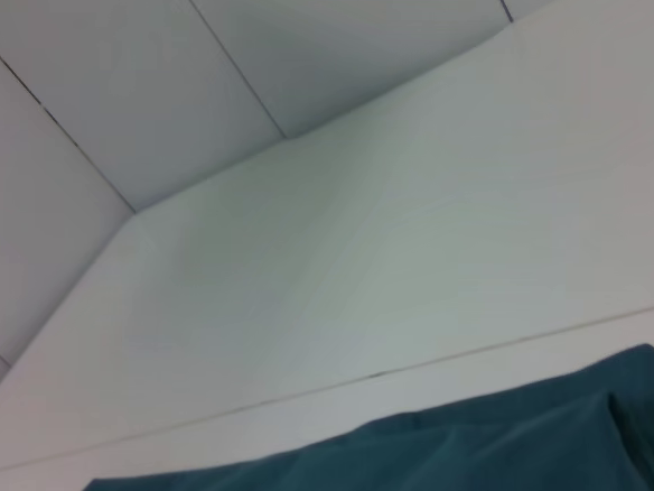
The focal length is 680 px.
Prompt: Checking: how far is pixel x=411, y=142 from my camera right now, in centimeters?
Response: About 79.8 cm

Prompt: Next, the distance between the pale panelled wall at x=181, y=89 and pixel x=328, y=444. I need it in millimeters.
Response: About 754 mm

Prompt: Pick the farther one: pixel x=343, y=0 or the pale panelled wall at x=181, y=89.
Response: The pale panelled wall at x=181, y=89

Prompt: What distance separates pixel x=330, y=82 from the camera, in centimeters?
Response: About 100.3 cm

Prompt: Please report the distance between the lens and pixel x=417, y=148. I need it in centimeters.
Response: About 77.3 cm

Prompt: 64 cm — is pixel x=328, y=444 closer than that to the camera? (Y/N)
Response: Y

